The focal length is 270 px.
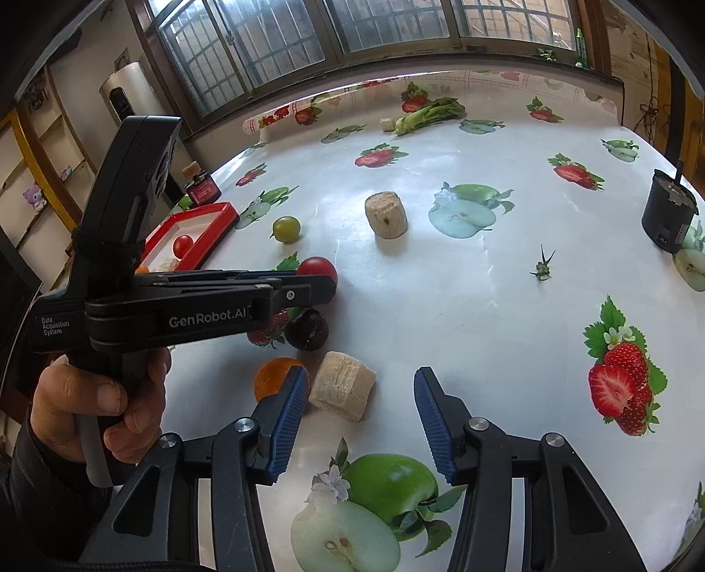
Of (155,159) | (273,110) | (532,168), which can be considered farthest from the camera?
(273,110)

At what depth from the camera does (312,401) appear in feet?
0.448

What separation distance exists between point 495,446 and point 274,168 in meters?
0.506

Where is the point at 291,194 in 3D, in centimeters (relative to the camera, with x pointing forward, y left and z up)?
(33.2, 9.0, 14.4)

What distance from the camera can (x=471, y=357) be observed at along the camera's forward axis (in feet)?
0.476

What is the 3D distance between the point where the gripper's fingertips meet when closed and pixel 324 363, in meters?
0.025

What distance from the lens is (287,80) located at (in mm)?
1158

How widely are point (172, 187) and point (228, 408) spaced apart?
206.6 cm

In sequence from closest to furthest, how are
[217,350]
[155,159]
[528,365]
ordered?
[155,159]
[528,365]
[217,350]

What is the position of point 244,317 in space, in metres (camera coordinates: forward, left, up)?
(0.102, 0.046, -0.006)

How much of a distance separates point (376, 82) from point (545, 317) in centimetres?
51.8

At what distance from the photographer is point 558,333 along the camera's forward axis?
5.28 inches

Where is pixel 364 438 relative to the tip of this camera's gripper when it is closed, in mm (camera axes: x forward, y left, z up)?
(5, -2, -37)

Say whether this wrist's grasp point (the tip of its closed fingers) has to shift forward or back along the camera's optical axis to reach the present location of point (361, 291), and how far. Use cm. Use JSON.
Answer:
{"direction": "forward", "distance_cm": 6.9}

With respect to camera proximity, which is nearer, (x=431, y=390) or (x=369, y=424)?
(x=431, y=390)

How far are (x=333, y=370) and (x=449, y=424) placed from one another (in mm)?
72

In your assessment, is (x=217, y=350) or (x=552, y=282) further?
(x=217, y=350)

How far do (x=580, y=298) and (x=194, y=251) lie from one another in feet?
1.239

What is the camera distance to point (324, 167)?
1.187 feet

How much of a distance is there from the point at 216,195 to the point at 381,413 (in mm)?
488

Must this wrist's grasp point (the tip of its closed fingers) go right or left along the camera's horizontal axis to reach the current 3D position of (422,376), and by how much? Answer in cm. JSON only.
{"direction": "right", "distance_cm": 2.6}

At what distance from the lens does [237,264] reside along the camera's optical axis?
269mm

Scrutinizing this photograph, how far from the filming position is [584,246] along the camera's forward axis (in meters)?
0.162

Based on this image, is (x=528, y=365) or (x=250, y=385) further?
(x=250, y=385)

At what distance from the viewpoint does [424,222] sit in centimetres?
22.5

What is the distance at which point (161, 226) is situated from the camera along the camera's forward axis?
0.387m

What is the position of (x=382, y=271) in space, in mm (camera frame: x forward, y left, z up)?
(204, -17, 24)
